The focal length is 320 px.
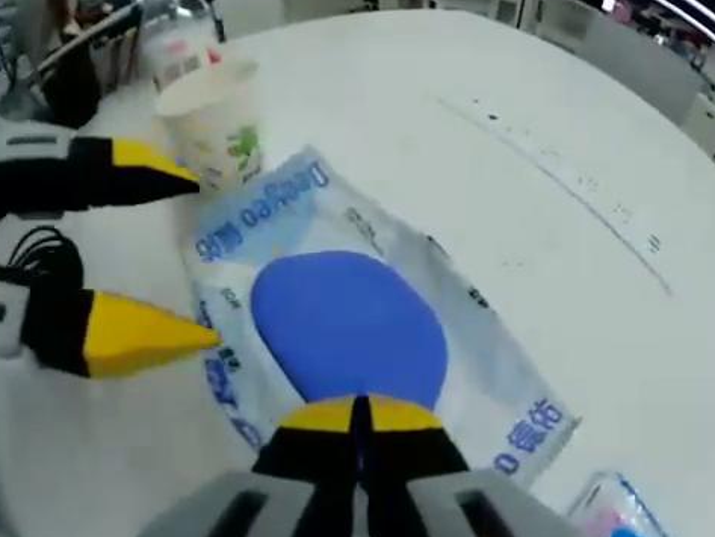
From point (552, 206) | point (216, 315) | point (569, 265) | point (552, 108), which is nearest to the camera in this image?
point (216, 315)

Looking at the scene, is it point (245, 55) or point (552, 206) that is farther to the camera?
point (245, 55)

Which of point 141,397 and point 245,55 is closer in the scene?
point 141,397

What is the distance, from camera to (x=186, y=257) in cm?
16.3

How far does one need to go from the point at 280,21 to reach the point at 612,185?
207.9 centimetres

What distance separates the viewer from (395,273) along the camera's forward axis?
6.10 inches

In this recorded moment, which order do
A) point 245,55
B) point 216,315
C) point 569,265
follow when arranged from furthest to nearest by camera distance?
point 245,55, point 569,265, point 216,315

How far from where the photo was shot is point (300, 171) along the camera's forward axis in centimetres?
18.0

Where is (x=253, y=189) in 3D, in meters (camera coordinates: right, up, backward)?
(-0.061, 0.045, -0.174)

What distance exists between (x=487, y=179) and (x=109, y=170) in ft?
0.78

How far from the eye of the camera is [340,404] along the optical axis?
0.347ft

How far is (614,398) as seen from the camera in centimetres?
12.4

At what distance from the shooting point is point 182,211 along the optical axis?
203 mm

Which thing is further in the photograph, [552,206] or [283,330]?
[552,206]

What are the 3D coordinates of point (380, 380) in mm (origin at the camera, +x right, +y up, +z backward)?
(10, -48, -130)

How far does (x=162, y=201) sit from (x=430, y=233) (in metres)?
0.20

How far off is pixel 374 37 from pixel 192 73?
398 millimetres

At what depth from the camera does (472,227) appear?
192 mm

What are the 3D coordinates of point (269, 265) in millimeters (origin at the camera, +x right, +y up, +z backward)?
(-45, 1, -160)

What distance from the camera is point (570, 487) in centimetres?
10.2

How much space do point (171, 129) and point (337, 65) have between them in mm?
284

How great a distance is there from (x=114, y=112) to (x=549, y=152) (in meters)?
0.57

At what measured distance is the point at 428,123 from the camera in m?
0.26
